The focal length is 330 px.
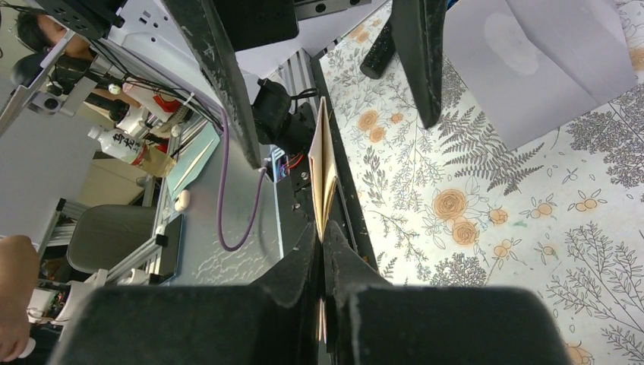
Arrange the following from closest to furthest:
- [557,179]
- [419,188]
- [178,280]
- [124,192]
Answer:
[557,179] → [419,188] → [178,280] → [124,192]

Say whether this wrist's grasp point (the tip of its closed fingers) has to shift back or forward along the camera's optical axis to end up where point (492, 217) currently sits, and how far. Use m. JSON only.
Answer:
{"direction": "forward", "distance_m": 0.210}

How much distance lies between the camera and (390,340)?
31 millimetres

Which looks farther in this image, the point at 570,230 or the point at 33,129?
the point at 33,129

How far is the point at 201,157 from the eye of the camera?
88.6cm

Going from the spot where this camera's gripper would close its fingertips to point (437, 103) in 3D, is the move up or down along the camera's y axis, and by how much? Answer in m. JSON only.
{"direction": "up", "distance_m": 0.055}

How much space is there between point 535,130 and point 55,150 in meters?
2.558

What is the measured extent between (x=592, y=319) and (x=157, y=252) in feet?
2.742

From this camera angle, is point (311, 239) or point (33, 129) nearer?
point (311, 239)

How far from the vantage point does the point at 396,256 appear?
412 mm

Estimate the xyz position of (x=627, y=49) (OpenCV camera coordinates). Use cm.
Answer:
(32.0, -14.4, 34.4)

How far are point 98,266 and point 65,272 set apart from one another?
2.598 ft

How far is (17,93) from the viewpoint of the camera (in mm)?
580

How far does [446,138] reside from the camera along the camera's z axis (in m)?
0.439

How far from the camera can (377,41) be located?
21.97 inches

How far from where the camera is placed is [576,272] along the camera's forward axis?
0.961ft

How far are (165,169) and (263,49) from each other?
1.597 feet

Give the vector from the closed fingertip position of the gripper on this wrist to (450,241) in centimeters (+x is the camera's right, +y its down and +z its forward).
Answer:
(14.5, 4.5, 22.7)

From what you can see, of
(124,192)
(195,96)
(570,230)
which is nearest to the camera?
(570,230)

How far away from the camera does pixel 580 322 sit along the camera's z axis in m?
0.278

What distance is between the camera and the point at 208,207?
2.489 feet

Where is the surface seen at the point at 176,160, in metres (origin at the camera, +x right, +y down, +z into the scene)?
(-0.459, -0.081, 1.012)

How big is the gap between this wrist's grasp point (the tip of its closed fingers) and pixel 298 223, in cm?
39.7

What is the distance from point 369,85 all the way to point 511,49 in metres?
0.240

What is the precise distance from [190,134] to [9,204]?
156.1cm

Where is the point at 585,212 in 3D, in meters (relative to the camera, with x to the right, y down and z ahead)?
(0.246, 0.025, 0.308)
